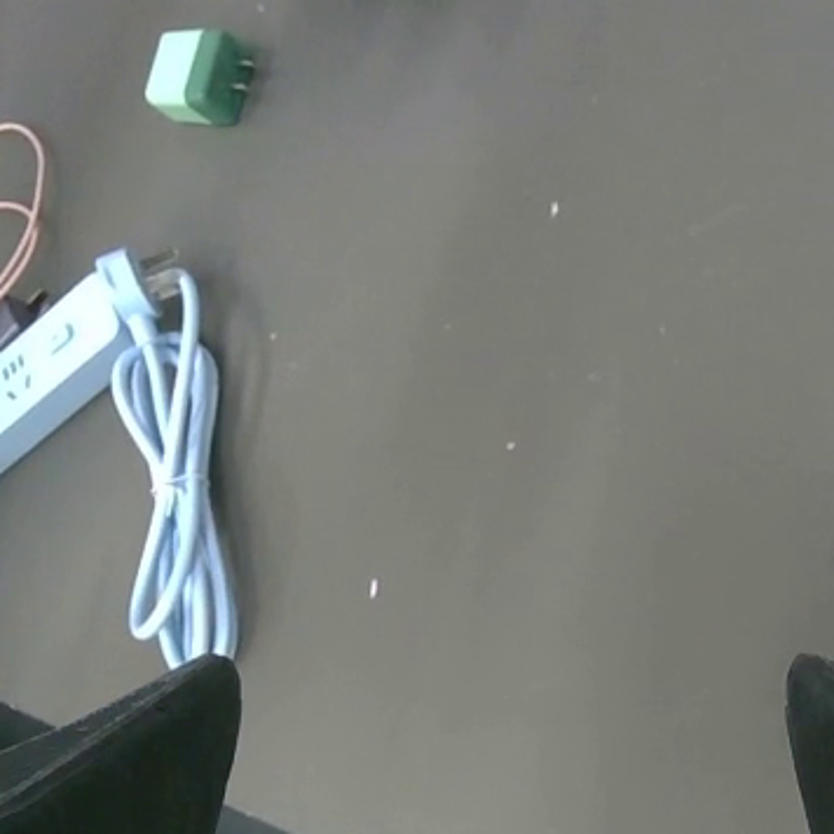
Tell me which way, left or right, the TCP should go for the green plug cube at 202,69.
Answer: Left
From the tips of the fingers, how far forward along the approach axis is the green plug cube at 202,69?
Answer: 0.407 m
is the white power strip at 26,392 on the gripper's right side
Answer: No
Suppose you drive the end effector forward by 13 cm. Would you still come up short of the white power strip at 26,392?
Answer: Yes
